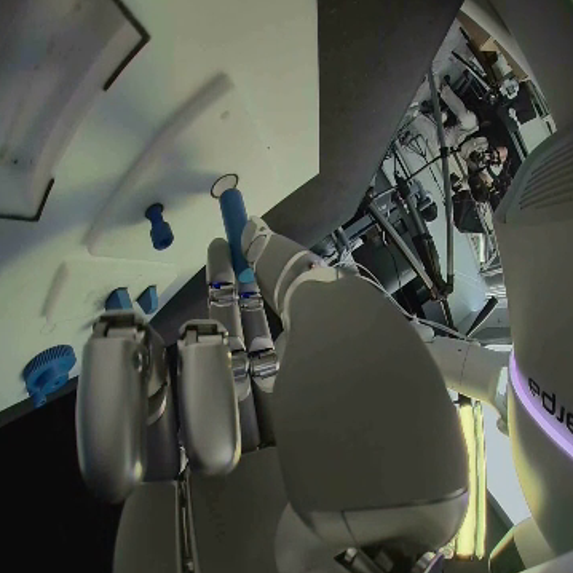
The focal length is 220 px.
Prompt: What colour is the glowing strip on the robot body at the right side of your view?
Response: The glowing strip is purple.

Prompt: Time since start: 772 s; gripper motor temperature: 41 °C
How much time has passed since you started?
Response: 772 s have passed since the start.

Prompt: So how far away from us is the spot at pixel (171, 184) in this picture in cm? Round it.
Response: 12 centimetres

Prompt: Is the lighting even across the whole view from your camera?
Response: No, the lighting is uneven, with bright areas on the table and dark shadows elsewhere.

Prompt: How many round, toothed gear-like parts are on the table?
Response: There is one toothed gear-like part on the table.

